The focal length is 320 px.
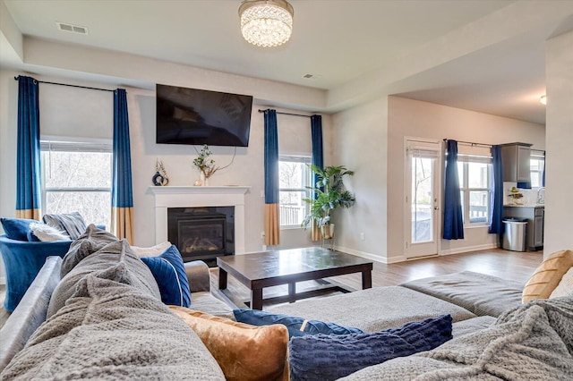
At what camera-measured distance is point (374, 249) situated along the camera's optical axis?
209 inches

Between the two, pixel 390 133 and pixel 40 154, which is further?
pixel 390 133

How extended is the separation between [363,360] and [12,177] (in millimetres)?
4929

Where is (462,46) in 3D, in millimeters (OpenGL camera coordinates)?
(1961, 1602, -3527)

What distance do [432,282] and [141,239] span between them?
400 cm

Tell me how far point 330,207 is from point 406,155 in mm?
1537

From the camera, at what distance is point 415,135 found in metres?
5.36

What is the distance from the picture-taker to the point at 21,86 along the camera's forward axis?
3.95 metres

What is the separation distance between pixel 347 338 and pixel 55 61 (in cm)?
473

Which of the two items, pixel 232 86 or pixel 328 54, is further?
pixel 232 86

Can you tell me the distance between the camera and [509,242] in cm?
623

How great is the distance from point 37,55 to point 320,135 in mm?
4328

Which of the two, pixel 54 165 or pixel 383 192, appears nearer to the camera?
pixel 54 165

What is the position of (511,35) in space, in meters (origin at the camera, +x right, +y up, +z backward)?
(2.21, 1.52, -3.10)

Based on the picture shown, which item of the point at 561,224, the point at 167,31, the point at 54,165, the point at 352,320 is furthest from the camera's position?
the point at 54,165

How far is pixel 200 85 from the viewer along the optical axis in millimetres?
4785

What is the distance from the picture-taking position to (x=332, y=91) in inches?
224

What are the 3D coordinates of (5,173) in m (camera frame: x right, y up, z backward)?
(-3.53, 0.22, -3.98)

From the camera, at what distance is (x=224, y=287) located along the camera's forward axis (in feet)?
11.1

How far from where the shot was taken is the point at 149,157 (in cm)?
475

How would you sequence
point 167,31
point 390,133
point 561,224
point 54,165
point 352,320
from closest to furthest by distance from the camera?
1. point 352,320
2. point 561,224
3. point 167,31
4. point 54,165
5. point 390,133

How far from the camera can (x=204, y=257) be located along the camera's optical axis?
500 centimetres

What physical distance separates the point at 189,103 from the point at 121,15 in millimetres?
1488
